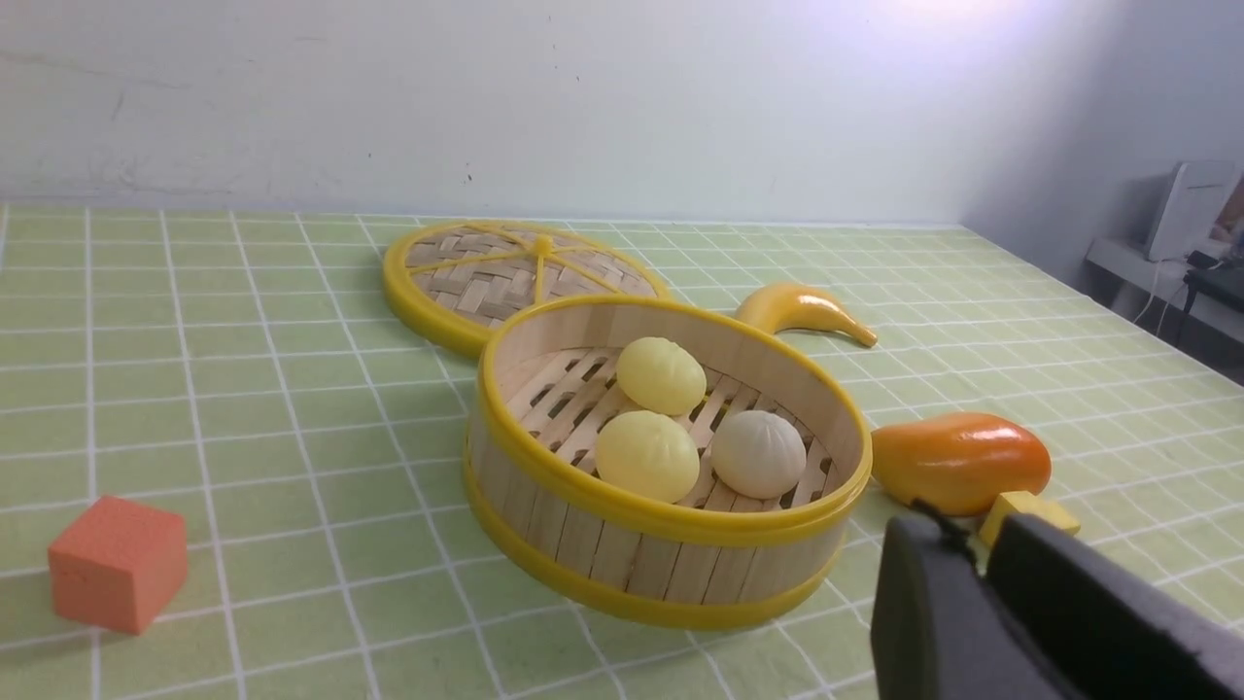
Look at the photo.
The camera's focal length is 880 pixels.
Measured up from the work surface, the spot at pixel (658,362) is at 57 mm.
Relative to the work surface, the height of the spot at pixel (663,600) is 15 mm.
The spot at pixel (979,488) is 32 mm above the work surface.
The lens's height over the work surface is 302 mm.
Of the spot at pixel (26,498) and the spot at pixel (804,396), the spot at pixel (804,396) is higher.
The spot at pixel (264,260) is 0 mm above the work surface.
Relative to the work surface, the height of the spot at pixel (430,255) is 24 mm.
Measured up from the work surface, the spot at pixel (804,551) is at 44 mm.
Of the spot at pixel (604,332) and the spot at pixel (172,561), the spot at pixel (604,332) is higher.
